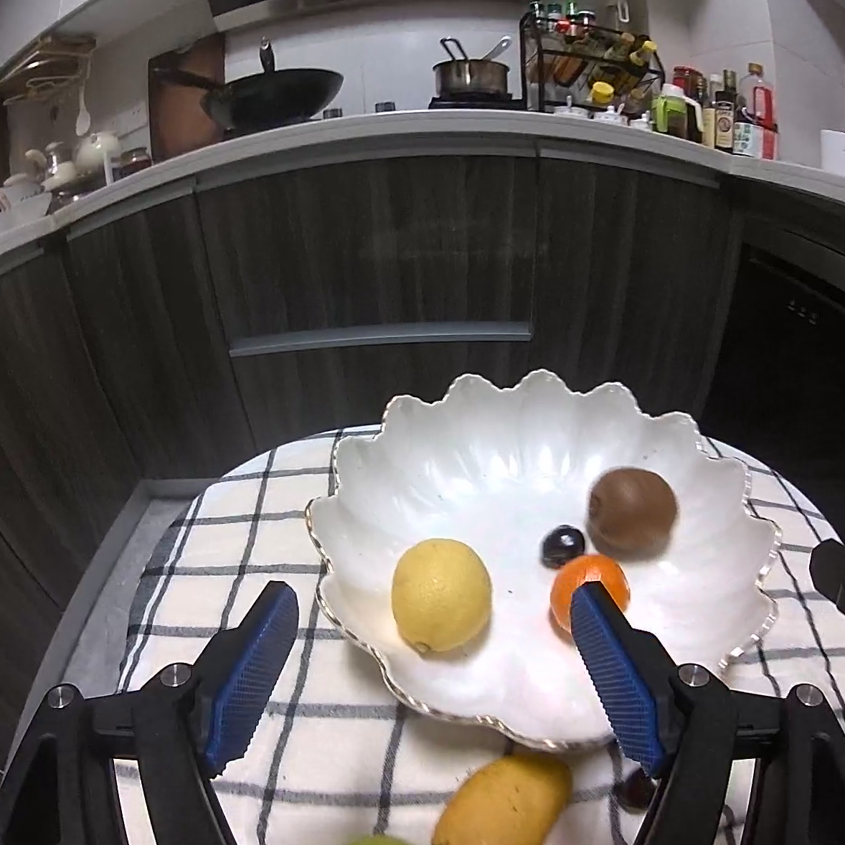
[request] For a robot that picked up the lemon at x=440, y=595, which way would it carry it to reach the kiwi at x=631, y=513, left or right in the frame?
[reply] Right.
[request] The kiwi at x=631, y=513 is the target. Does the mango at x=501, y=816 need to go farther from the camera or closer to it to reach it? Answer with one word.
[reply] Farther.
[request] Horizontally in the image, is the mango at x=501, y=816 on the left or the right of the kiwi at x=631, y=513?
[reply] Left.
[request] To end up at the mango at x=501, y=816, does the small dark plum at x=563, y=544 have to move farther from the camera or closer to it?
[reply] Closer.
[request] Which is it for the lemon at x=440, y=595 to reach the mango at x=501, y=816: farther from the camera, or closer to it?
[reply] Closer.
